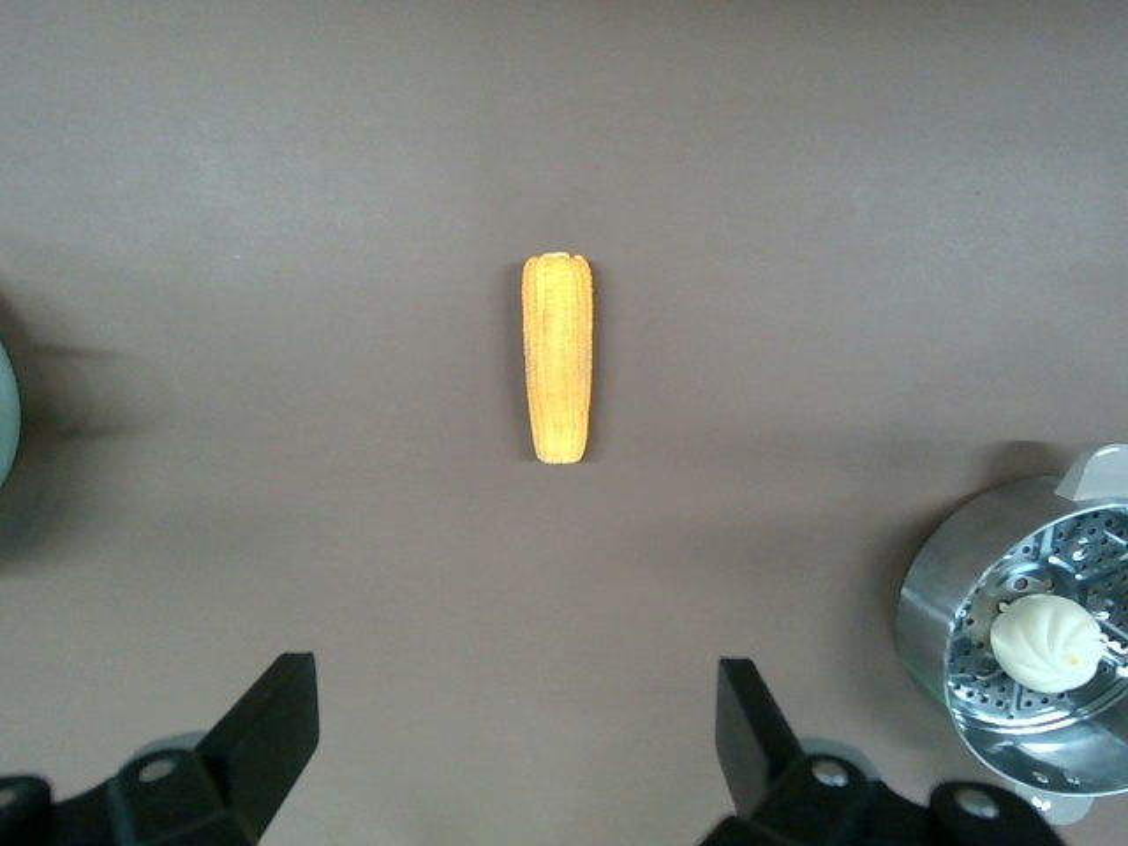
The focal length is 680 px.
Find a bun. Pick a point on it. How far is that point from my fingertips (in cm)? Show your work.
Where the fingertips would meet: at (523, 674), depth ≈ 16.4 cm
Bun: at (1046, 640), depth ≈ 54.4 cm
Forward = object depth - fingertip depth = 54.4 - 16.4 = 38.0 cm
Right of the fingertips ≈ 39.6 cm
Down from the fingertips ≈ 11.4 cm
Straight-line distance = sqrt(forward^2 + right^2 + down^2) = sqrt(38.0^2 + 39.6^2 + 11.4^2) = 56.1 cm
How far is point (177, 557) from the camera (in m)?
0.564
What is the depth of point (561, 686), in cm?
59.1
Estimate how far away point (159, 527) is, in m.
0.559
